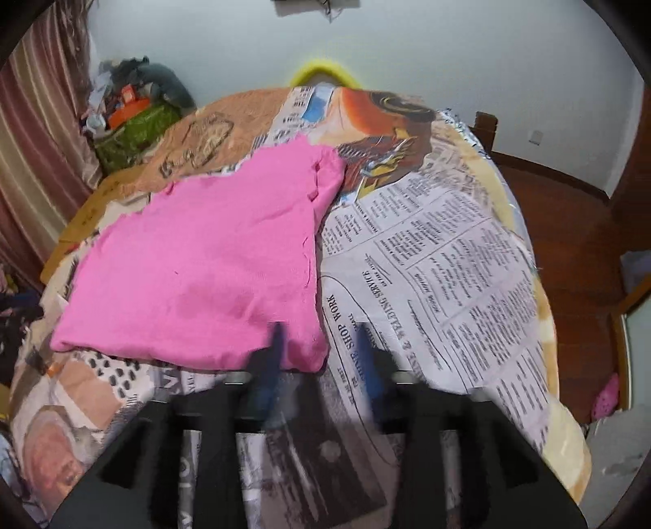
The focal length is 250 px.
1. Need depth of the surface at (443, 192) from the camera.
197 mm.
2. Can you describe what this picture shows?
A bright pink piece of fabric lies on a newspaper-covered table in a room, with a black two-jawed gripper in the foreground.
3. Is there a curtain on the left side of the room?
Yes, there is.
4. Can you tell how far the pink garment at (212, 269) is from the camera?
179 mm.
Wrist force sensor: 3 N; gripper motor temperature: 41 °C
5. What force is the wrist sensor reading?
3 N
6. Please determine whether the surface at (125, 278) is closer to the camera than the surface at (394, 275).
Nope.
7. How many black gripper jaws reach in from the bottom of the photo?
Two
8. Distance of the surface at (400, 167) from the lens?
236 mm.
